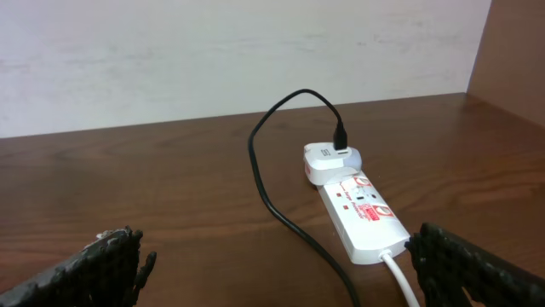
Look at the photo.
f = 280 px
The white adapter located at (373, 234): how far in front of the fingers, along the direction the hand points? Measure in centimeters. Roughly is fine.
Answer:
15 centimeters
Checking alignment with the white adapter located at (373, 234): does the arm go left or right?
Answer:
right
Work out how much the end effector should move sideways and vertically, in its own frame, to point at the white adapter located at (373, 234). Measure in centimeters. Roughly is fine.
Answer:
right 10 centimeters, down 12 centimeters
